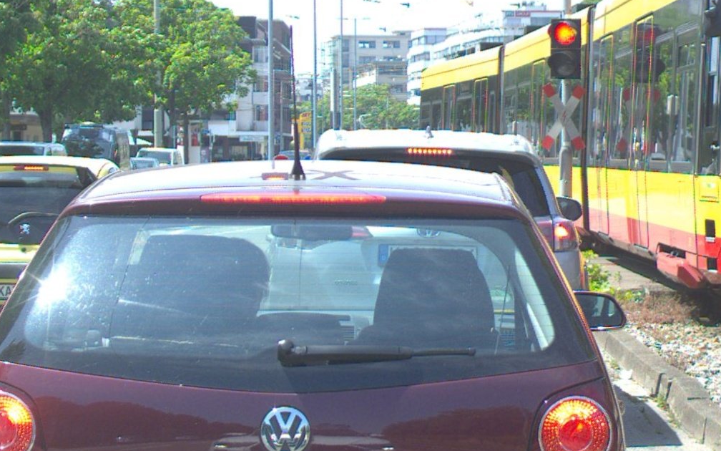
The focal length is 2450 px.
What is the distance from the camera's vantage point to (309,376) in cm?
528

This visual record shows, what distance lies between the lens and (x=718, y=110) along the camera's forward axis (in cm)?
2147

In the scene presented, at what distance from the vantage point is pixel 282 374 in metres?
5.10

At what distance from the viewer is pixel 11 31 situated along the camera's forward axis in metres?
70.6

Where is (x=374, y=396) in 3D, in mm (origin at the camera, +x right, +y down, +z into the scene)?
(30, 362, 5219)

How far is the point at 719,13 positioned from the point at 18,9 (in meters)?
52.2

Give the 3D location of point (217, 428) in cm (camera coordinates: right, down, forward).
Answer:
(-30, 42, 519)

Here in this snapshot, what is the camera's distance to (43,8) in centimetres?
7346

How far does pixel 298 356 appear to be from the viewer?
5.59m

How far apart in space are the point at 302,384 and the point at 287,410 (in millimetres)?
111

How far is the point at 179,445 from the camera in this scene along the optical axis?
5.21 metres

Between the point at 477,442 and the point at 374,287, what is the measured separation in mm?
413

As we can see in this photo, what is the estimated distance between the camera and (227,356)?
18.3 ft

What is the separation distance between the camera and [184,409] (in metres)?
5.32

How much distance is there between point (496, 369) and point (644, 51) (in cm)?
2260

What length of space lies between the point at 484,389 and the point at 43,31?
67359mm

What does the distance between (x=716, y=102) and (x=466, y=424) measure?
16.6m

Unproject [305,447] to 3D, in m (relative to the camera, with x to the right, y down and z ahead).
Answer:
(-0.12, 0.46, 5.18)
